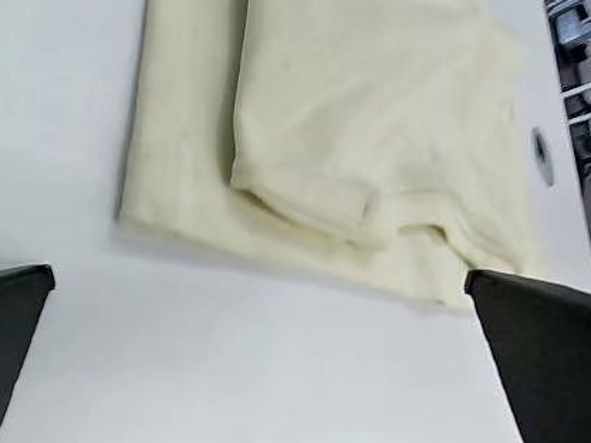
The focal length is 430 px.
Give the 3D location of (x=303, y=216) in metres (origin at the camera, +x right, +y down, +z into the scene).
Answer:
(0.002, -0.002, 0.147)

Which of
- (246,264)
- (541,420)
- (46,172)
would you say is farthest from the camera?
(246,264)

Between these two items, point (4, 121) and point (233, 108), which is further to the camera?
point (233, 108)

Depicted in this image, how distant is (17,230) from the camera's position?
0.094 meters

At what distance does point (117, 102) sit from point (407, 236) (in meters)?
0.140

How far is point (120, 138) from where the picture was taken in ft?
0.376

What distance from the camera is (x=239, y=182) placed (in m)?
0.132

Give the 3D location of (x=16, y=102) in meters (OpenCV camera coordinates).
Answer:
(-0.066, -0.028, 0.100)

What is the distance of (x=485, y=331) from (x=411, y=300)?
4.28 inches

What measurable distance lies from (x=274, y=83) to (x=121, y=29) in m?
0.050

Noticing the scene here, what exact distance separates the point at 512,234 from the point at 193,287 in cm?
25.7

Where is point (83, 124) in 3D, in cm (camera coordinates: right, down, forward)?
(-5.5, -2.5, 10.9)

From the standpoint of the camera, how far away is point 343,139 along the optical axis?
17.1cm

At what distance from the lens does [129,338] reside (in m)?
0.106

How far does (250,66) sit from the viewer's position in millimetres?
144

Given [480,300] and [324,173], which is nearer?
[480,300]

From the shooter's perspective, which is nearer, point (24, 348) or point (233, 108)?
point (24, 348)

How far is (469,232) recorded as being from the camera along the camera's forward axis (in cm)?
25.1

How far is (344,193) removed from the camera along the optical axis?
162 mm

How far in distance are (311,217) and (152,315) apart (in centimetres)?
6.4

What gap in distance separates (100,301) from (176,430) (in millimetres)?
41

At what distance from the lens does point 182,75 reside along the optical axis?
130 mm

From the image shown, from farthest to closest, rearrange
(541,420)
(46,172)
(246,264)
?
1. (246,264)
2. (46,172)
3. (541,420)
